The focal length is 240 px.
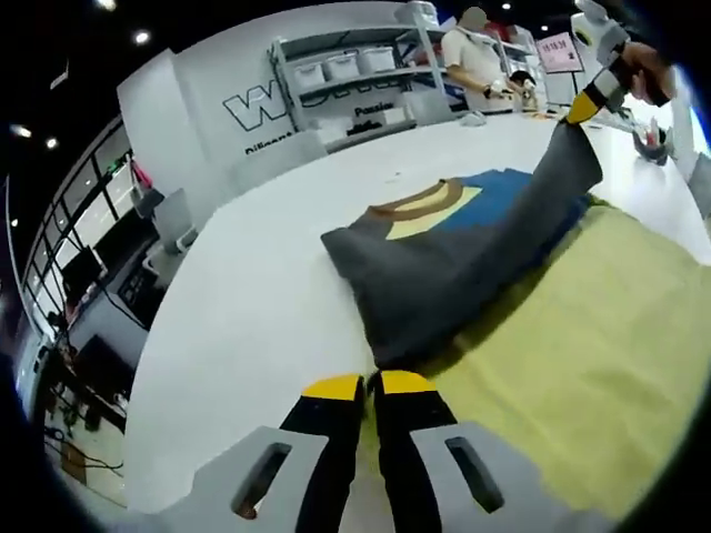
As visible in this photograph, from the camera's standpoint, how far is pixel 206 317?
220 millimetres

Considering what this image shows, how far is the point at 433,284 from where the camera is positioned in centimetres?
14.3

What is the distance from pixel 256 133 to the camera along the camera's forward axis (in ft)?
6.51

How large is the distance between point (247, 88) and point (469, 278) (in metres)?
2.71

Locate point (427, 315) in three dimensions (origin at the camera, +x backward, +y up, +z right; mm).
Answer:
(-130, -29, 38)

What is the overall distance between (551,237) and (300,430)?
0.688 ft

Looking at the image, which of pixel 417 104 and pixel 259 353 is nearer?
pixel 259 353

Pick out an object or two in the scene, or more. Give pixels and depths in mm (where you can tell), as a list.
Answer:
- yellow template (600, 355)
- garment (444, 261): 163 mm

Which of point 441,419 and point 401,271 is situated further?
point 401,271

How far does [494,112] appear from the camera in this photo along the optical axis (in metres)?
1.10

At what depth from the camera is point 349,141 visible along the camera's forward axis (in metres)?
1.81

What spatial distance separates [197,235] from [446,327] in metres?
1.92

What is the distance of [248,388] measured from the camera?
13.6 cm

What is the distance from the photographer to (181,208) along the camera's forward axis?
57.31 inches

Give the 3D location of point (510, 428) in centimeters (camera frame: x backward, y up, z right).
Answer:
(-7.3, -7.5, 7.0)

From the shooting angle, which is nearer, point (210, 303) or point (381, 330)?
point (381, 330)

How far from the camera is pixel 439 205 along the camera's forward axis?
252 millimetres

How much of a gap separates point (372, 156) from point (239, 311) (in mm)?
553
